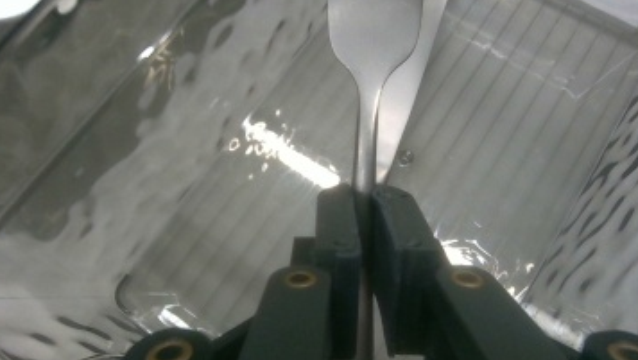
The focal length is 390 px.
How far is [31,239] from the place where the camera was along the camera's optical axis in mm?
117

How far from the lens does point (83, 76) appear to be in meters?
0.150

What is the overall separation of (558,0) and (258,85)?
163 millimetres

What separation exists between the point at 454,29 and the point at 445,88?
35 mm

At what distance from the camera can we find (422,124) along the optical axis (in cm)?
18.9

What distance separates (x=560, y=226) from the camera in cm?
17.1

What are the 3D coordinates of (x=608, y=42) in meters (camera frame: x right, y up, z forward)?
(0.148, 0.070, 0.196)

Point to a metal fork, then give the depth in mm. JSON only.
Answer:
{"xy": [370, 29], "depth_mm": 96}

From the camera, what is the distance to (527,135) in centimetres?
18.4

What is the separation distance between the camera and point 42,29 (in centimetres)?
12.8

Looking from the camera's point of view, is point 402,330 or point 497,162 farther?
point 497,162

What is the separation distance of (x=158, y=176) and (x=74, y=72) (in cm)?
4.8

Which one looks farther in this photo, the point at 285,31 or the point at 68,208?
the point at 285,31

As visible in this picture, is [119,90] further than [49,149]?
No

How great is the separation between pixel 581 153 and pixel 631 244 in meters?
0.080

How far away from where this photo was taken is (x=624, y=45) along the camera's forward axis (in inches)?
7.66

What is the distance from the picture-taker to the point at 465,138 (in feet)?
0.608

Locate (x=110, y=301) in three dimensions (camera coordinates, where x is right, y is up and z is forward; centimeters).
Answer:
(-8.9, -5.2, 16.7)
